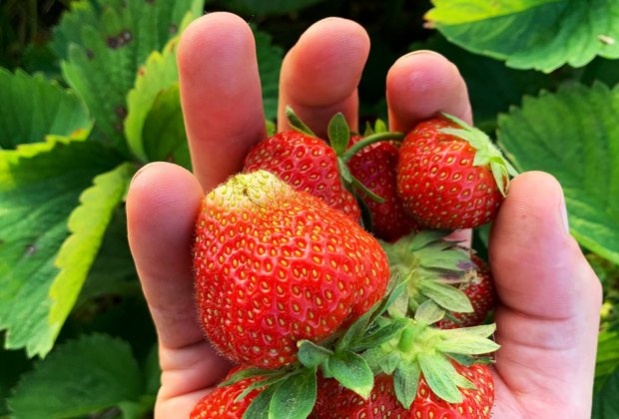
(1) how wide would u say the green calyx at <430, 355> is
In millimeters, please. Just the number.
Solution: 28
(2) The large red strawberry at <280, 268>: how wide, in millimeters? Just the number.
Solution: 43
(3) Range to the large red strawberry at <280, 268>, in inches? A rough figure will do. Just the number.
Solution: 8
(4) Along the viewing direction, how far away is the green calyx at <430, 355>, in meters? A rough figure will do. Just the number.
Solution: 0.22
